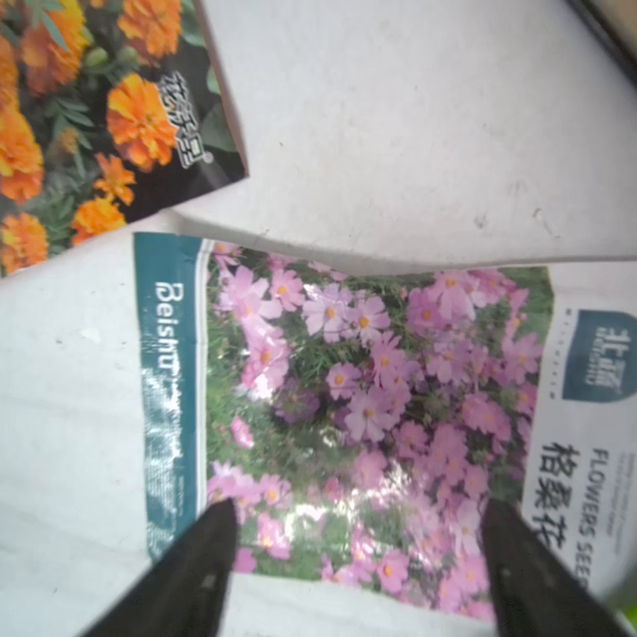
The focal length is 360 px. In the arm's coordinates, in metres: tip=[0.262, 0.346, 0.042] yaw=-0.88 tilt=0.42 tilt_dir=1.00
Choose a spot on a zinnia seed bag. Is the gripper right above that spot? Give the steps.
Zinnia seed bag: pixel (353, 403)
Spot straight below the gripper: (371, 486)
Gap right in the image ~ -0.006 m
Gap up in the image ~ 0.024 m
Image right, in the arm's axes = (cos(yaw), sin(yaw)) = (cos(-0.88), sin(-0.88)) = (0.637, -0.771)
Image up, in the arm's axes = (-sin(yaw), cos(yaw)) = (0.771, 0.637)
Move = gap right * image right + gap up * image up = -0.006 * (0.637, -0.771) + 0.024 * (0.771, 0.637) = (0.015, 0.020) m
New position = tip + move = (0.262, 0.346) + (0.015, 0.020) = (0.277, 0.366) m
Length of the move = sqrt(0.015**2 + 0.020**2) = 0.025 m
Lined up (within 0.02 m)? 0.025 >= 0.02, so no
